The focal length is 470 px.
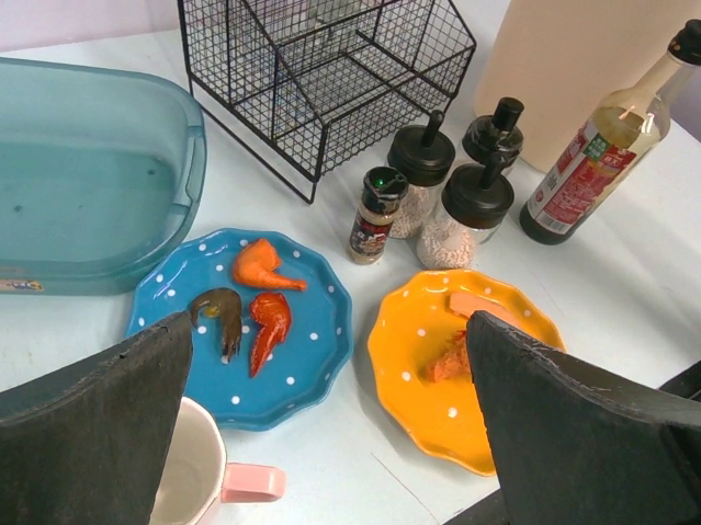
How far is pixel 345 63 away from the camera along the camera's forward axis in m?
0.69

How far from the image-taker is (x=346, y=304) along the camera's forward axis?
44.3cm

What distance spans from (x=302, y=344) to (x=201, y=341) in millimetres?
89

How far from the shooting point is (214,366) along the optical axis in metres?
0.40

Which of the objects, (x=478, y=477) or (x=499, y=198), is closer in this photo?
(x=478, y=477)

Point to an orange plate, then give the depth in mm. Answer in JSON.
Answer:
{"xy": [425, 408], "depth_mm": 414}

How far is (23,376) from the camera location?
14.87 inches

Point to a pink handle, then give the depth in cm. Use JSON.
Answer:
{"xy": [255, 482], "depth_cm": 27.7}

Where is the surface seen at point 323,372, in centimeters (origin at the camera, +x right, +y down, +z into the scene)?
(-2.4, 9.6, 41.4)

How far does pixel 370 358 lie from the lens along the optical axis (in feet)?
1.45

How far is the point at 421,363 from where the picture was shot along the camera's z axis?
43.8cm

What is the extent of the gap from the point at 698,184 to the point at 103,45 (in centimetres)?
84.5

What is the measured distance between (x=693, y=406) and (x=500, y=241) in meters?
0.49

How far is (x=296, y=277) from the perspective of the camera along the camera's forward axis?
0.46 meters

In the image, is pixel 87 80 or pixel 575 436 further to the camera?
pixel 87 80

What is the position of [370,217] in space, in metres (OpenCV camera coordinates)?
(0.018, -0.042, 0.442)

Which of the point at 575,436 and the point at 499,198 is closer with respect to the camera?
the point at 575,436

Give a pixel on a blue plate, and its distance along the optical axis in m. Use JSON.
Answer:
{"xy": [249, 320], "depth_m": 0.430}

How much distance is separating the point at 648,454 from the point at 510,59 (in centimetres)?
60.5

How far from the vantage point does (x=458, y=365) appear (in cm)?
41.6
